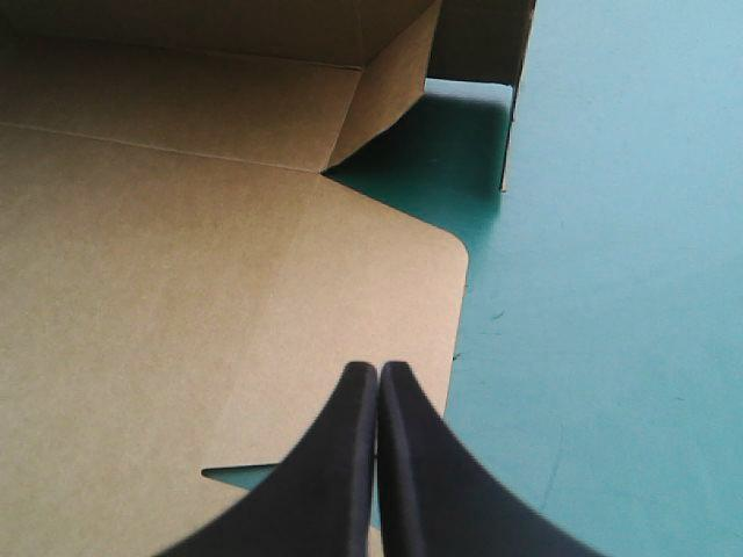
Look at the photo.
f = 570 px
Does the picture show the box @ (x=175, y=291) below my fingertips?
Nope.
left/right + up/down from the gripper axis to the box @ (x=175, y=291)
Left: 0.102 m, then down: 0.051 m.
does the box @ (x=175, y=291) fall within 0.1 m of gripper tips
Nope.
